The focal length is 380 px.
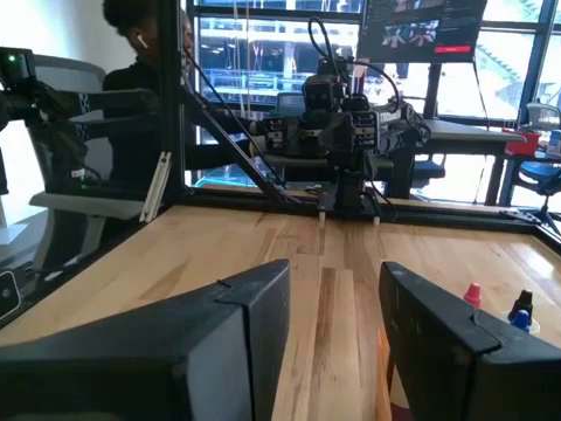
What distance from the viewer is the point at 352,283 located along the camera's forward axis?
51.2cm

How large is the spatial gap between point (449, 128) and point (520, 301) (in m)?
0.977

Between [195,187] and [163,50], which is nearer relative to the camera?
[163,50]

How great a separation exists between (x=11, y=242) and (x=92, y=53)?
1619 mm

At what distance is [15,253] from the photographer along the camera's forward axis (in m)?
2.260

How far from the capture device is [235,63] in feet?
10.320

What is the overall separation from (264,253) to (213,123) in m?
0.300

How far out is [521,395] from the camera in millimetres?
46

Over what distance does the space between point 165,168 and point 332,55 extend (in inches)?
15.01

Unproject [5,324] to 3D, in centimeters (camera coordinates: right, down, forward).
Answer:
(-28.0, 11.6, 40.2)

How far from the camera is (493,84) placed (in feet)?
9.390

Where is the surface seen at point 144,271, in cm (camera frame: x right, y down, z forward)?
(-18.2, 8.3, 52.1)

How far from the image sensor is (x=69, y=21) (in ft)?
9.425

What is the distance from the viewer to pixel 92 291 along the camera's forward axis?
1.540ft

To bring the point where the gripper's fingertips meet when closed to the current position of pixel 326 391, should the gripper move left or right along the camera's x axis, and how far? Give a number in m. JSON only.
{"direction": "right", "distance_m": 0.023}

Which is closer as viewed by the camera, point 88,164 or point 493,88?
point 88,164

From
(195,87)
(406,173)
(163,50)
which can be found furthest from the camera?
(406,173)

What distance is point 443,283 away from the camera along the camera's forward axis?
1.701 ft

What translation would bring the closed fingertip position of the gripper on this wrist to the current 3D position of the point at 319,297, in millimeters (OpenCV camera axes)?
(32, 91, 368)

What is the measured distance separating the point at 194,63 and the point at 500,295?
0.664 meters

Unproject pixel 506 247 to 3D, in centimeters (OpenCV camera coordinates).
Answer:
(40.5, 6.6, 65.2)

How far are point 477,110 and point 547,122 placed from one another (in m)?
0.544

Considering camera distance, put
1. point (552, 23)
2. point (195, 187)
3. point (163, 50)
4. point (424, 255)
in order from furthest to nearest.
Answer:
point (552, 23)
point (195, 187)
point (163, 50)
point (424, 255)

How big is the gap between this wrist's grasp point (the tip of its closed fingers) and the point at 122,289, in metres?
0.433

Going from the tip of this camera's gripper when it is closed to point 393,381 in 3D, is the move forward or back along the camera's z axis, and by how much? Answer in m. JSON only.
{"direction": "forward", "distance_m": 0.182}

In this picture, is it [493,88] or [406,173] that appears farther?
[493,88]

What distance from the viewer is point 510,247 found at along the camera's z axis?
65.2 cm
